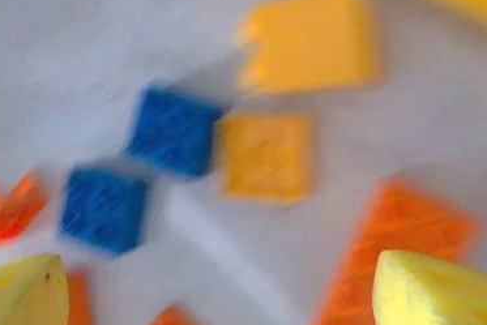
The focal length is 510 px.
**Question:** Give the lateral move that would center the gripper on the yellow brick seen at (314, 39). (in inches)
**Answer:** Approximately 1.3 inches to the right.

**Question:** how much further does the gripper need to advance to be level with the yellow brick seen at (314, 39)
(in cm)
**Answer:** Roughly 9.2 centimeters.

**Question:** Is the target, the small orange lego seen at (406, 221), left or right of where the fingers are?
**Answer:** Right, as far as I can tell.

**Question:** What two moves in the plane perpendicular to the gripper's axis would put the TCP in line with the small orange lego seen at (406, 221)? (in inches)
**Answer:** Shift 2.4 inches to the right and 1.6 inches down.

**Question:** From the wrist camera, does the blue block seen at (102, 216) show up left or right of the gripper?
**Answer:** Left, as far as I can tell.

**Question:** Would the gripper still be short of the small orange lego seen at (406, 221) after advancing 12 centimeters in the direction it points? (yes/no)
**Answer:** no

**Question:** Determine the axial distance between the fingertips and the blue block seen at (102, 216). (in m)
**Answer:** Close to 0.101 meters.

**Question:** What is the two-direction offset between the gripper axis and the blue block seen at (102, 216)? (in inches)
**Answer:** The sideways and vertical offset from the gripper's axis to the blue block seen at (102, 216) is 1.9 inches to the left and 2.8 inches down.

